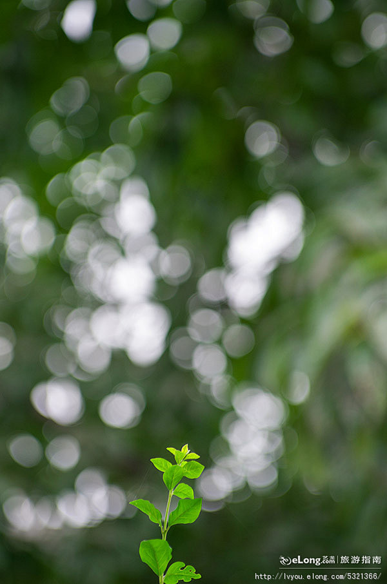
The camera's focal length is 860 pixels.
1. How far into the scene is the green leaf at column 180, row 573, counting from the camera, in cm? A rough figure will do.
80cm
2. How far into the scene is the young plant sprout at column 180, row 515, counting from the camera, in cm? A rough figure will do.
78cm
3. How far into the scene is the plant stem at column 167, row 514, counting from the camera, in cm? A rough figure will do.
79cm
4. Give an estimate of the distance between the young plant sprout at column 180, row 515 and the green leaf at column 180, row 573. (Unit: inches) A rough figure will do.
2in
